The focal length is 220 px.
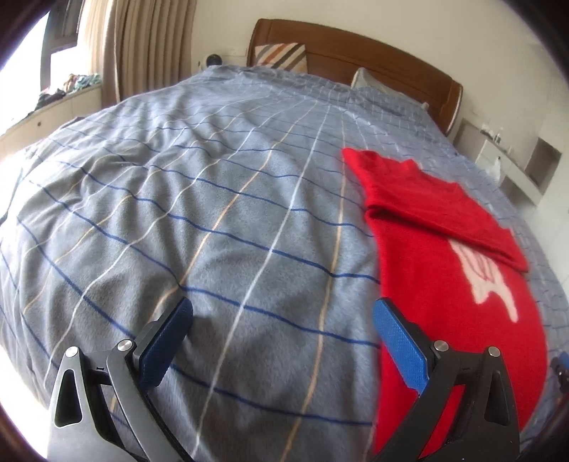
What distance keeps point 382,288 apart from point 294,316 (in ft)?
0.227

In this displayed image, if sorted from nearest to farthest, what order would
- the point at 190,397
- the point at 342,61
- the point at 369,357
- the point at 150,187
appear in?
the point at 190,397
the point at 369,357
the point at 150,187
the point at 342,61

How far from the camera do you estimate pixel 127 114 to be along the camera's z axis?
338mm

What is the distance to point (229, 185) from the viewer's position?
20.3 centimetres

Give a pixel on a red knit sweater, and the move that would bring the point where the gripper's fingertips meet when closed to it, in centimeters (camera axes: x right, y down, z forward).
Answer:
(445,263), offset (16.3, -0.8, 4.2)

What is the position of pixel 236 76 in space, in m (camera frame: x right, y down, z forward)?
(-0.207, -0.729, 0.796)

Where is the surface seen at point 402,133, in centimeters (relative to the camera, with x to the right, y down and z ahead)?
(49.3, -42.0, 72.4)

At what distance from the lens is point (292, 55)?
123.9 centimetres

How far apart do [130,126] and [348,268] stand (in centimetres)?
41.5

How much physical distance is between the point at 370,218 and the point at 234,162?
6.29 inches

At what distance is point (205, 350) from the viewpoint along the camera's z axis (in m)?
0.097

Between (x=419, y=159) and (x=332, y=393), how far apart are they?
543 millimetres

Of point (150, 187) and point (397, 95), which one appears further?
point (397, 95)

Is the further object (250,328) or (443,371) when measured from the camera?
(250,328)

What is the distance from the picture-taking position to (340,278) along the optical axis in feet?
0.478

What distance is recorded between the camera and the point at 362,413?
86 mm

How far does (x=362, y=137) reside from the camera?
45.0 centimetres

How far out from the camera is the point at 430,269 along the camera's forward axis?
0.535 ft

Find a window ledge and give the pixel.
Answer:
[52, 105]
